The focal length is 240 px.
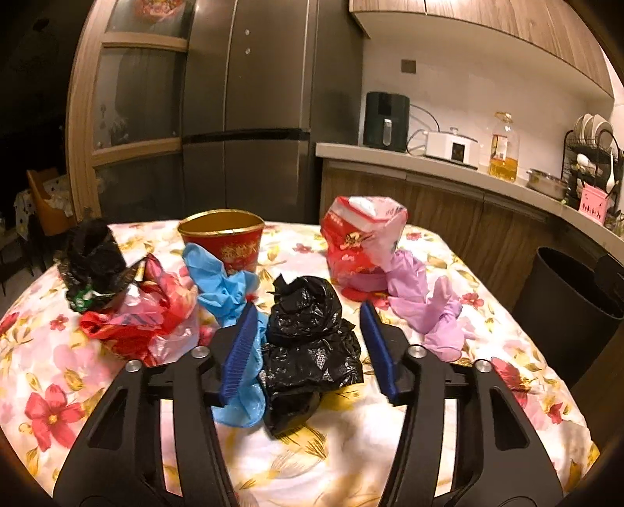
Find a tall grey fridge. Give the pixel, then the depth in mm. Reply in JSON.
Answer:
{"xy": [249, 116], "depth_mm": 771}

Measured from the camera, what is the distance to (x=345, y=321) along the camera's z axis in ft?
0.46

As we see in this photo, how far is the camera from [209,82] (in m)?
0.79

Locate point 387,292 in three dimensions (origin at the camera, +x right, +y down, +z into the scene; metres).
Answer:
(0.090, 0.051, 0.262)

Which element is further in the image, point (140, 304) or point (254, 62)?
point (254, 62)

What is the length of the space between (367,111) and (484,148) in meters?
0.68

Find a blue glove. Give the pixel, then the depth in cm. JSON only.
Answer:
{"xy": [218, 281], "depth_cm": 17.4}

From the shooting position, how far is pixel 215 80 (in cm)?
77.4

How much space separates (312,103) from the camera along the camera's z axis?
0.73 metres

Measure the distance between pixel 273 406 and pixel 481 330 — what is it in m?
0.24

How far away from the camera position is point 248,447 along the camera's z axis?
10.3 cm

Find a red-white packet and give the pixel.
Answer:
(359, 238)

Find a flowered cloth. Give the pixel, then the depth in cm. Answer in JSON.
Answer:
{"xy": [351, 448], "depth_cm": 10.7}

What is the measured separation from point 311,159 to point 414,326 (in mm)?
744

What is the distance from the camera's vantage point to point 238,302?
17.1cm

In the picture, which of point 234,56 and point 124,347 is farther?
point 234,56

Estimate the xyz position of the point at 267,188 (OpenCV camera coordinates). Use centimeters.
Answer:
(-15.4, -22.0, 85.5)

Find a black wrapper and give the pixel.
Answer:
[93, 261]

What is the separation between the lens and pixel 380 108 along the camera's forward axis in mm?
936

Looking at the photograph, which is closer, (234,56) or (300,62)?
(300,62)

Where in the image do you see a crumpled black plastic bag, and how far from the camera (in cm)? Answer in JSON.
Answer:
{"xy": [312, 312], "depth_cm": 13.3}

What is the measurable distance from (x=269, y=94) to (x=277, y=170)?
0.932ft

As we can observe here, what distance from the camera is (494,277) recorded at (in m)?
0.69
